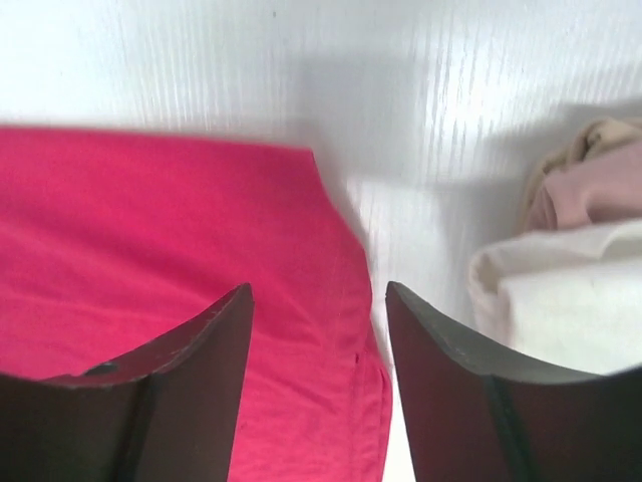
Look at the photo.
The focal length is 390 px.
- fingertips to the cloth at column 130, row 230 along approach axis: 62 mm
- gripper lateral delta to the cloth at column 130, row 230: left by 104 mm
